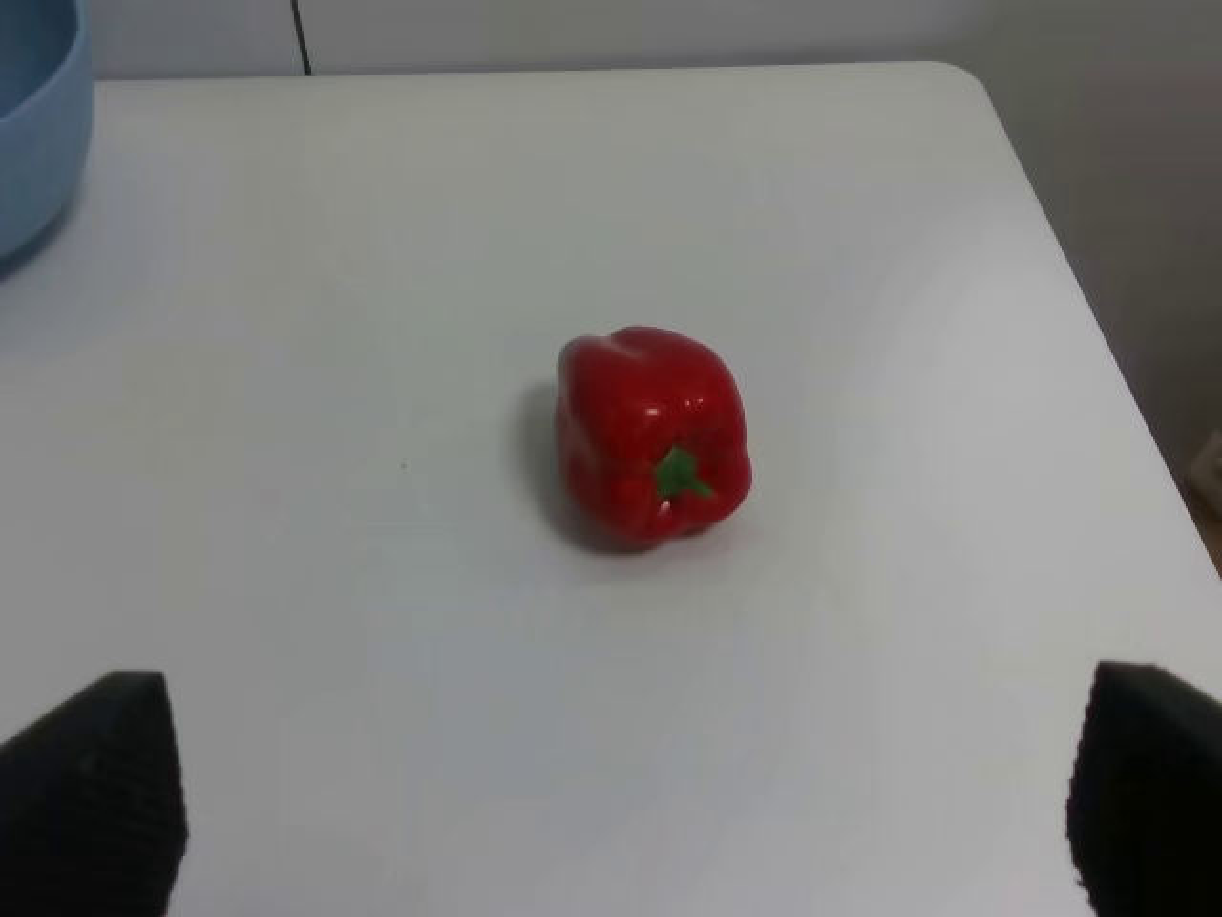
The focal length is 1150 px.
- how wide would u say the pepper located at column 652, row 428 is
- ~72 millimeters.
